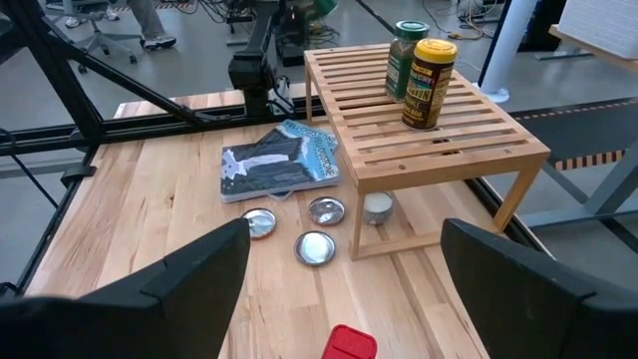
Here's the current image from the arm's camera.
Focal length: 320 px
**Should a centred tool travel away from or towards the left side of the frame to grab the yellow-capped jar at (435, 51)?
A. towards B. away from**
B

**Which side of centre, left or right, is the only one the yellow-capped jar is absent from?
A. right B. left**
B

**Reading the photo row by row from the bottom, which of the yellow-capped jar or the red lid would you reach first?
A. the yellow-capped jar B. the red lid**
B

